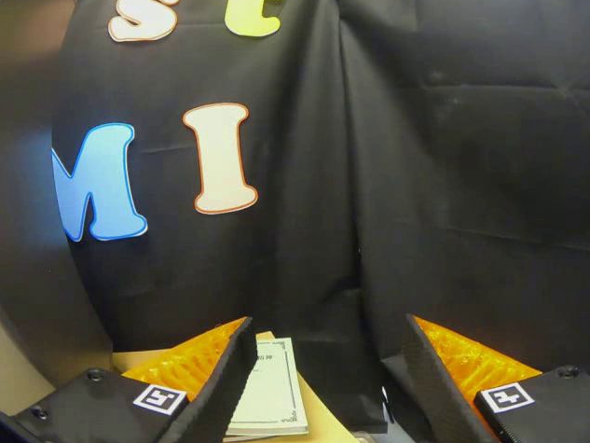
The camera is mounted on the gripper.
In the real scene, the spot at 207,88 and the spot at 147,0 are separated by 39.8 cm, point to point.
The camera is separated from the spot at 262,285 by 85.3 cm.
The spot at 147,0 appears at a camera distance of 54.5 cm.
